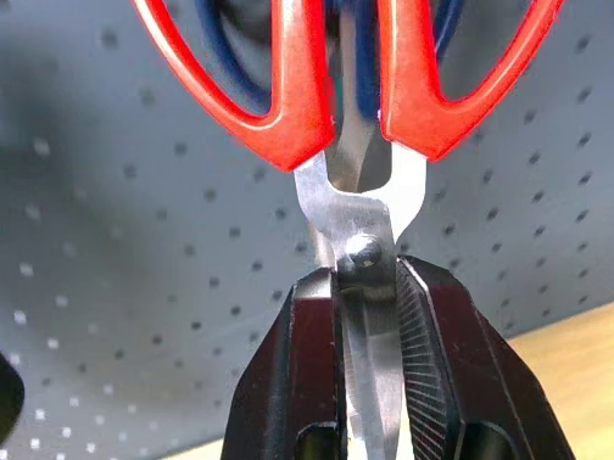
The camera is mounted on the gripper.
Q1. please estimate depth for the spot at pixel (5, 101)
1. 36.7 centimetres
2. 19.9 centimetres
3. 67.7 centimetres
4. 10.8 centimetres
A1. 2

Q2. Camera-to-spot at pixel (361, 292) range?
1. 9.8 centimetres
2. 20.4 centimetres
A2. 1

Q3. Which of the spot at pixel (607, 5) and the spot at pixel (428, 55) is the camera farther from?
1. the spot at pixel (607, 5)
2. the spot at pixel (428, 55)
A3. 1

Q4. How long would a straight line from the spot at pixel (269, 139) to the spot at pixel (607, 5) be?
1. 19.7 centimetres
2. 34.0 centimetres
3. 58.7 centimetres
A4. 1

